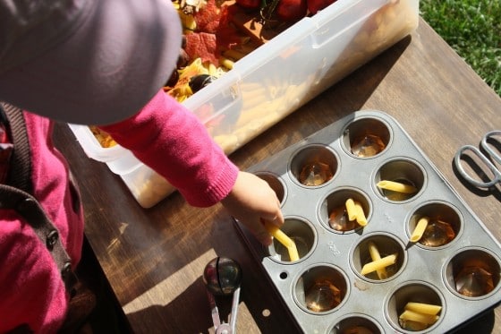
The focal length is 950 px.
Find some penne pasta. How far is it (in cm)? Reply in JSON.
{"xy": [283, 240], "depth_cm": 112.7}
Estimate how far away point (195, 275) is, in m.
1.169
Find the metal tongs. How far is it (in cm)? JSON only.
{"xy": [223, 286], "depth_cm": 112.7}
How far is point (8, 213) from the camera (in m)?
1.067
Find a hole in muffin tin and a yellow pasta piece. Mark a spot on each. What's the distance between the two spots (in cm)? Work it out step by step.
Hole in muffin tin: at (413, 296), depth ≈ 110.8 cm
Yellow pasta piece: at (378, 264), depth ≈ 111.4 cm
Difference across the image ≈ 5.4 cm
Depth difference = 111.4 − 110.8 = 0.6 cm
Total distance = √(difference across the image² + depth difference²) = √(5.4² + 0.6²) = 5.4 cm
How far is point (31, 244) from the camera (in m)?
1.096
